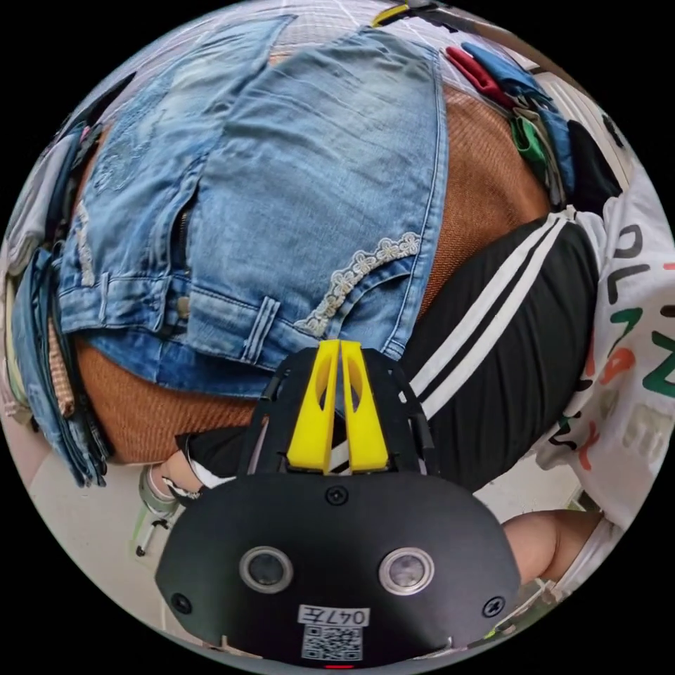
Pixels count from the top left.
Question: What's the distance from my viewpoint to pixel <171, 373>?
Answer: Around 26.2 centimetres.

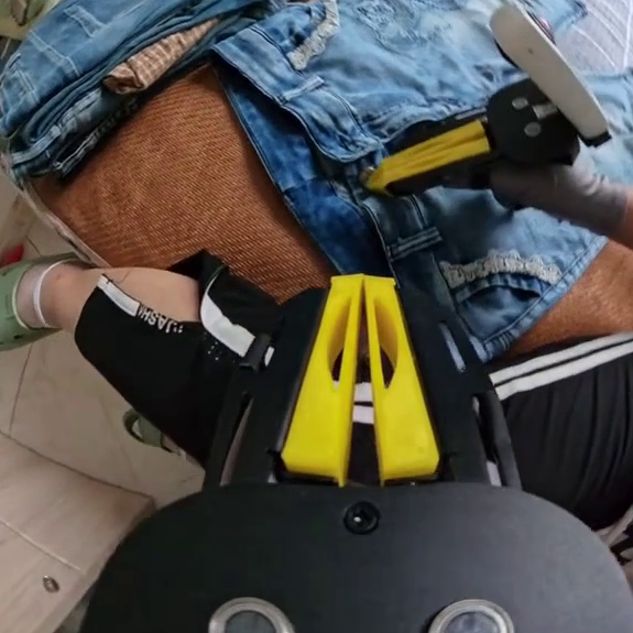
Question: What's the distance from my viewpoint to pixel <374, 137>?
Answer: Around 46.4 centimetres.

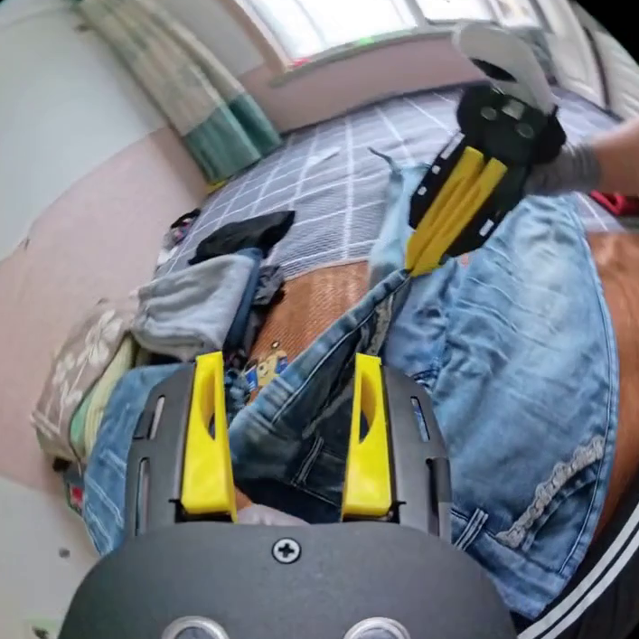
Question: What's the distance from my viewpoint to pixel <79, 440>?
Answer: Around 58.6 centimetres.

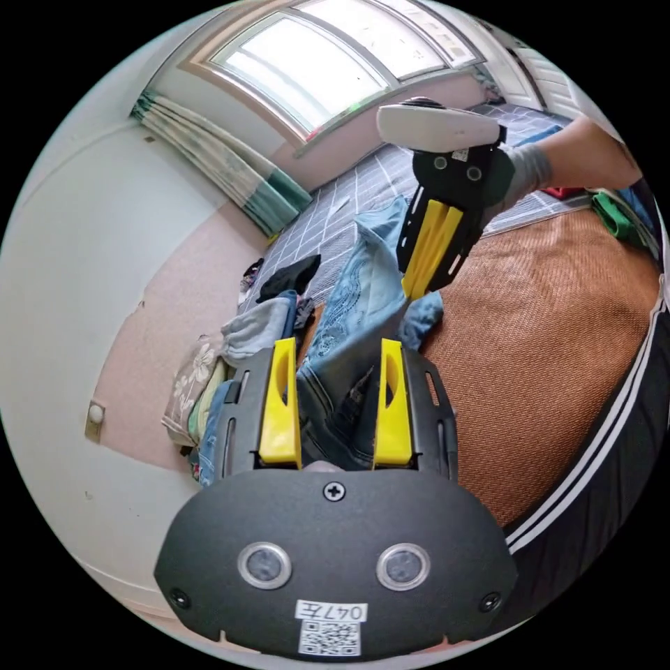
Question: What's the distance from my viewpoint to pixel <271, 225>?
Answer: Around 249.6 centimetres.

